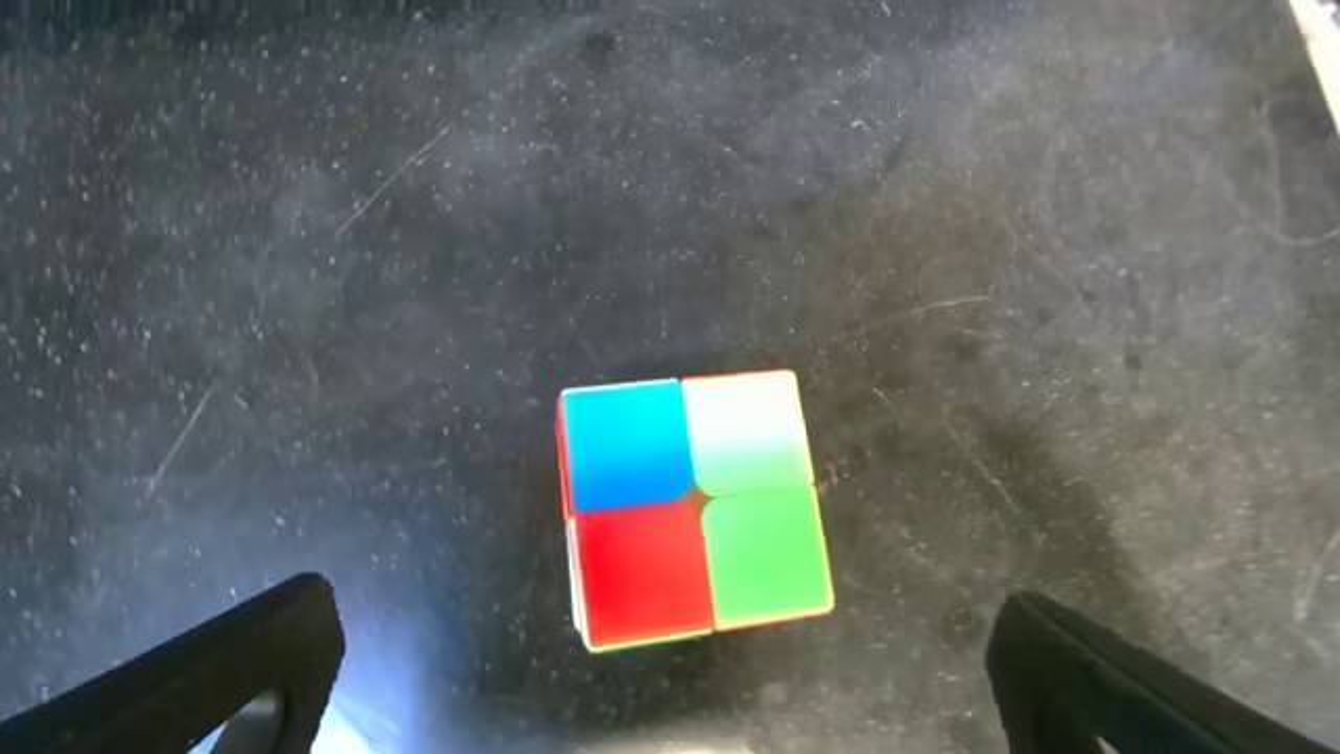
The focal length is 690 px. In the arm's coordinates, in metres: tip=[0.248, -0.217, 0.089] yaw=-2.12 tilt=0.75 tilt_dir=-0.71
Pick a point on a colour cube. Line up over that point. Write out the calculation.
Colour cube: at (691, 501)
Going straight down, the gripper lands at: (645, 585)
Error right in the picture ≈ 0.009 m
Error up in the picture ≈ 0.016 m
Picture right, in the arm's axes = (cos(yaw), sin(yaw)) = (cos(-2.12), sin(-2.12)) = (-0.522, -0.853)
Picture up, in the arm's axes = (-sin(yaw), cos(yaw)) = (0.853, -0.522)
Move = error right × picture right + error up × picture up = 0.009 × (-0.522, -0.853) + 0.016 × (0.853, -0.522) = (0.009, -0.016) m
Goal = tip + move = (0.248, -0.217) + (0.009, -0.016) = (0.257, -0.233) m
Distance to move = √(0.009² + (-0.016)²) = 0.018 m
Lined up to begin with (within 0.02 m)? 0.018 < 0.02, so yes
